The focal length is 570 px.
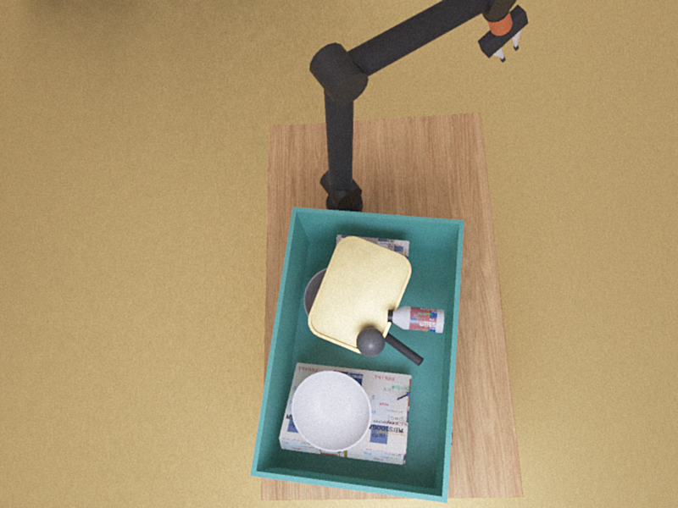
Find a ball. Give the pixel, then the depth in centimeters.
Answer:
(370,342), 126.8 centimeters

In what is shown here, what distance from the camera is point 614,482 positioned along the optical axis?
188.6 centimetres

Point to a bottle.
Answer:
[417,318]

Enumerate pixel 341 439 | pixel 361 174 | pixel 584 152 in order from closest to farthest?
1. pixel 341 439
2. pixel 361 174
3. pixel 584 152

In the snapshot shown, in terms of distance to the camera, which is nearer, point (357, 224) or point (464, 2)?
point (464, 2)

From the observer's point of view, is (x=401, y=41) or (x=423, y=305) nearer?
(x=401, y=41)

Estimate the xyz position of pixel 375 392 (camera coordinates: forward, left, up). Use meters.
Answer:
(1.350, -0.085, -0.326)

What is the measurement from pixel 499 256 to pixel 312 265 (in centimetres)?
91.9

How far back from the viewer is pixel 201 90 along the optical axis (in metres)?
2.519

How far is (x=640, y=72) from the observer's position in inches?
92.46

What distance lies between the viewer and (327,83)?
3.380 ft

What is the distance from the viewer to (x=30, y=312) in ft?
7.424

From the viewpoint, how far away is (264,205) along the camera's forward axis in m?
2.316

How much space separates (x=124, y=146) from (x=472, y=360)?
70.11 inches

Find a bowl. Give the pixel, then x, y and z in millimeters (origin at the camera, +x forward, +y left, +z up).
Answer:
(331, 411), at (1290, 16, -353)

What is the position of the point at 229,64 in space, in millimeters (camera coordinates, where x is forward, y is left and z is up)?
(2547, 487, 840)

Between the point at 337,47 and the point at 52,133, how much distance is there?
1.950m

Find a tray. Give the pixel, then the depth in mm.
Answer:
(358,291), 1333 mm

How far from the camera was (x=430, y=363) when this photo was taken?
4.689 feet

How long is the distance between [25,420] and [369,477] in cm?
145.9

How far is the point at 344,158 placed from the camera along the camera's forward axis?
128.2 cm
